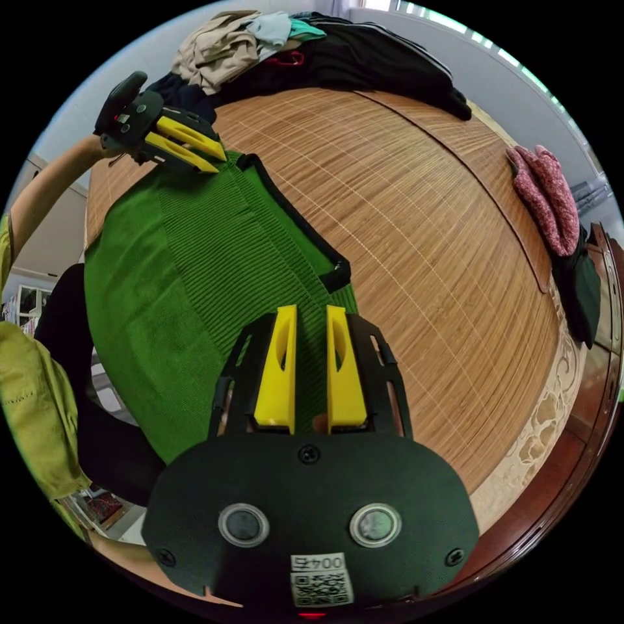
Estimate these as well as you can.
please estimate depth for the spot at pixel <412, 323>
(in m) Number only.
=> 0.203
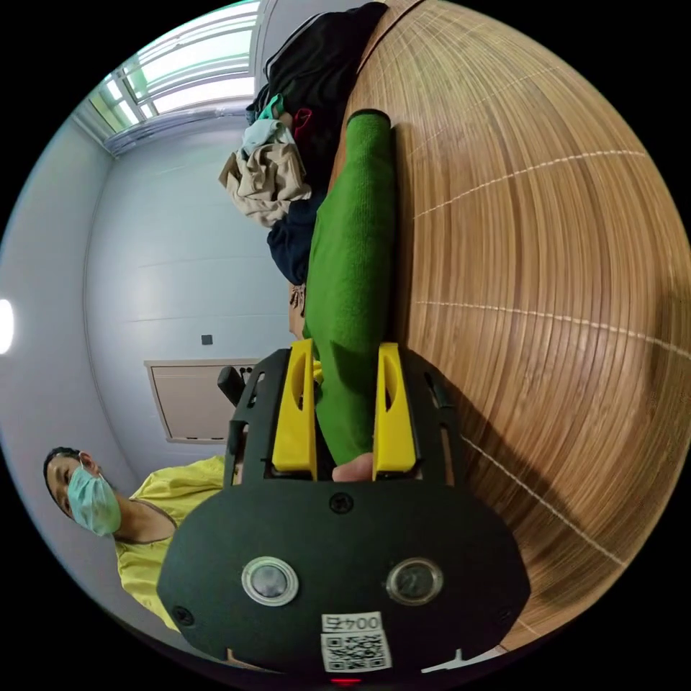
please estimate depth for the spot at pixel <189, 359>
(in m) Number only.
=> 1.584
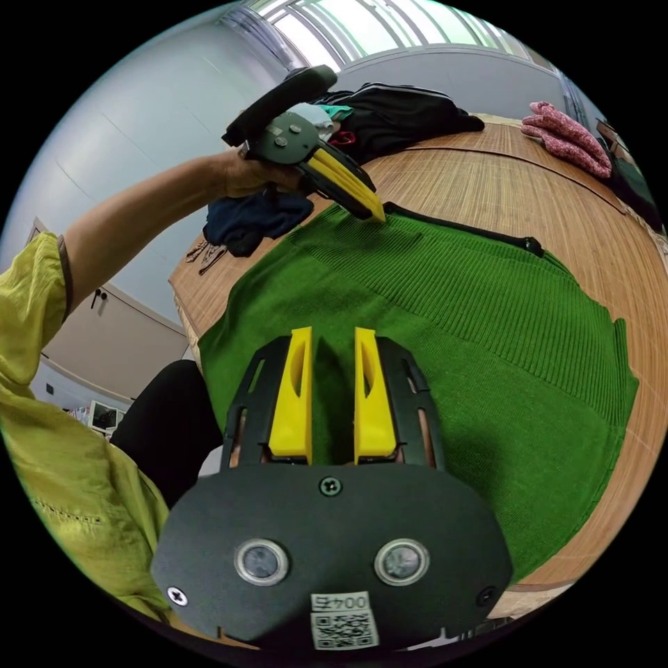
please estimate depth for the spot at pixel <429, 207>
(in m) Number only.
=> 0.254
